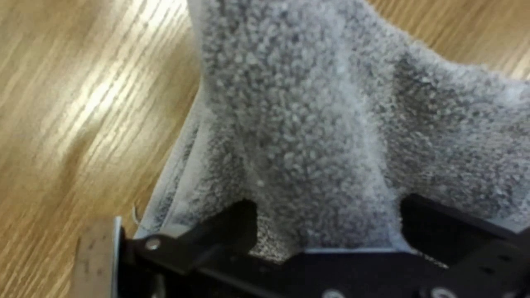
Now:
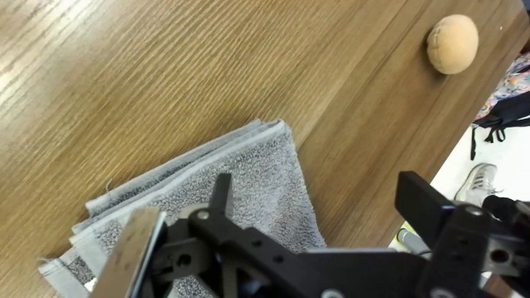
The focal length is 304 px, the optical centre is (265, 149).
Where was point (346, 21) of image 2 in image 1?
out of view
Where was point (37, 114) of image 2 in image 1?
[62, 135]
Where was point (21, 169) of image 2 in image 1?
[56, 216]
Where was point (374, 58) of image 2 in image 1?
out of view
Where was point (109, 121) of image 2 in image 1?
[160, 133]
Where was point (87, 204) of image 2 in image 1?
hidden
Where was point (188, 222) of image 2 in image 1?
on the gripper
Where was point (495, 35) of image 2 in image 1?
out of view
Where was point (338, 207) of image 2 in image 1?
out of view
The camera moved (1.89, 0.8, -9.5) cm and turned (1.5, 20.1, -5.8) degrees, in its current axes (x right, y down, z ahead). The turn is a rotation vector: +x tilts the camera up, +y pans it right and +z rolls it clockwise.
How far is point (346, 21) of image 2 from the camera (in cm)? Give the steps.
Match in image 1: out of view, so can't triangulate
Depth ≈ 24.9 cm
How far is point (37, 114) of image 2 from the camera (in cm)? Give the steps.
Match in image 1: (62, 135)
Lens distortion: small
Without the rotation = (62, 135) rotated by (-1.5, -20.1, 5.8) degrees = (-146, 103)
Disparity in x = -146 − 37 = -183 px
Pixels from centre = -146 − 265 = -411 px
Depth = (focal length × move right − pixels from centre × move ahead) ÷ disparity = (304 × 1.89 − (-411) × (-9.5)) ÷ (-183) = (574.56 − 3904.5) ÷ (-183) = -3329.94 ÷ (-183) = 18.2 cm
